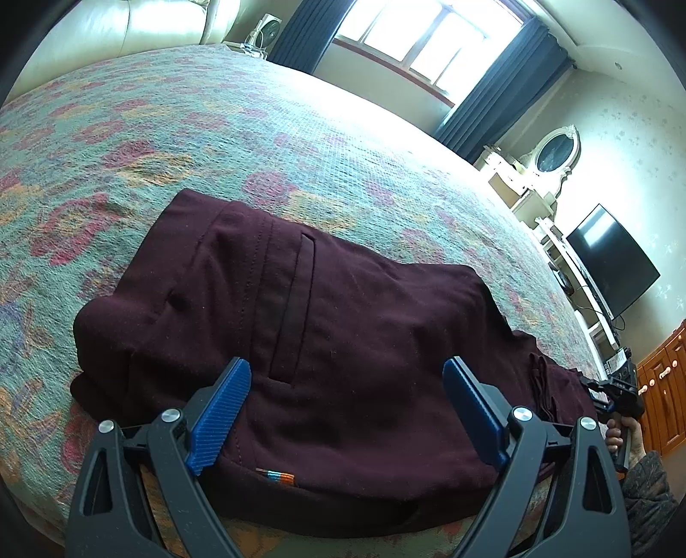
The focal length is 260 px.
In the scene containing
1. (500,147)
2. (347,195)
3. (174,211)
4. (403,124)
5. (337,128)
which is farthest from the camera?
(500,147)

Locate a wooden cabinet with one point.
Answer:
(665, 386)

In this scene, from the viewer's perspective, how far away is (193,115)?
0.274 m

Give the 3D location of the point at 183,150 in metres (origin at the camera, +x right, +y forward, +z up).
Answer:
(-0.175, 0.214, 0.150)

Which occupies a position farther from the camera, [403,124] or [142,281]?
[403,124]

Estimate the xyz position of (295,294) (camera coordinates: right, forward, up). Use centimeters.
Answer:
(-2.7, 14.2, -0.3)

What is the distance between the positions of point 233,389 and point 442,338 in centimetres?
14.4

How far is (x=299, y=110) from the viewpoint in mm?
474

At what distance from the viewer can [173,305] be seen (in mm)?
101

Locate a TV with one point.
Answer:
(608, 257)

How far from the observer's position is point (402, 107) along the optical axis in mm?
2600

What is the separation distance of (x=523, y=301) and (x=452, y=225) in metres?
0.192

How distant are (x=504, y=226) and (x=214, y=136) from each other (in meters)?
0.803

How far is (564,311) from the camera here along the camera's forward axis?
0.550 meters

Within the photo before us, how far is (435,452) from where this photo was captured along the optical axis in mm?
126

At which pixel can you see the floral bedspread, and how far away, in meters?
[214, 128], 0.271 meters

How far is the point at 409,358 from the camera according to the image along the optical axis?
15.5cm

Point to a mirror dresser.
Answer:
[553, 150]

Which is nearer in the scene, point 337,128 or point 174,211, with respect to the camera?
point 174,211

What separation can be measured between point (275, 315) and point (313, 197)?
172mm

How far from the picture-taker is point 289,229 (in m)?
0.168
